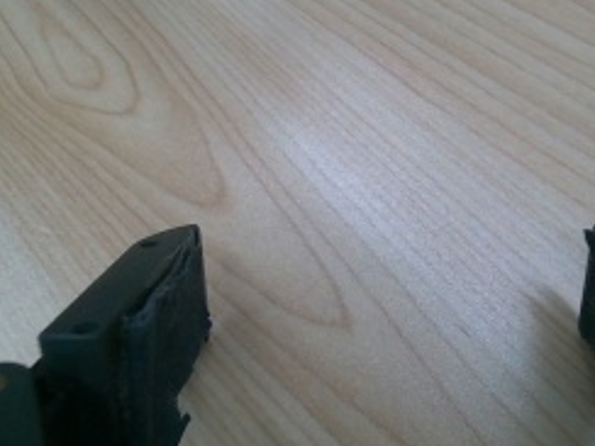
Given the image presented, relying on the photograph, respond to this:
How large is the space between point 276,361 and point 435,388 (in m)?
0.030

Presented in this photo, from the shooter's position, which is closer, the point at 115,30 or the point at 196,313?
the point at 196,313

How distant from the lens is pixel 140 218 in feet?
0.395

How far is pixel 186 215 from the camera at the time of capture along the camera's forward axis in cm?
12.0

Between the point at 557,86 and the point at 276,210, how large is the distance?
0.079 metres

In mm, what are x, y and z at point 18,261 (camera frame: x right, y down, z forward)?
(-58, 8, 118)

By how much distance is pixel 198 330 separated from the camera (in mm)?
96

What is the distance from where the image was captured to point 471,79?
133 millimetres

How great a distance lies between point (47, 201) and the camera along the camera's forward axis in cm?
12.5

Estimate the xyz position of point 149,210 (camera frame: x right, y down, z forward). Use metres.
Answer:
(-0.032, -0.003, 0.121)

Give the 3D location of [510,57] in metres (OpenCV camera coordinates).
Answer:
(0.057, -0.044, 0.135)

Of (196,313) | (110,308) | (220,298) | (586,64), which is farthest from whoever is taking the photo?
(586,64)

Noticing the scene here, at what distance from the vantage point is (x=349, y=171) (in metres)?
0.122

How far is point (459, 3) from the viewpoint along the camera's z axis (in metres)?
0.147

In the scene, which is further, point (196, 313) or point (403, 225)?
point (403, 225)

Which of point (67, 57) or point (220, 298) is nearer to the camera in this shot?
point (220, 298)

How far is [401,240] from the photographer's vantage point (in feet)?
0.368

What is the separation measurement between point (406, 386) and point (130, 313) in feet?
0.178

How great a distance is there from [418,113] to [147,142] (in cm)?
6.6

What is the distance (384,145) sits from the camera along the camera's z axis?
125 mm

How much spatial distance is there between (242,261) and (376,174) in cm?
3.6

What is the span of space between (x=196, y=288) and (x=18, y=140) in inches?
2.99

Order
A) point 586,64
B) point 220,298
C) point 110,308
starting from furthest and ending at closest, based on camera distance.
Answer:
point 586,64 → point 220,298 → point 110,308
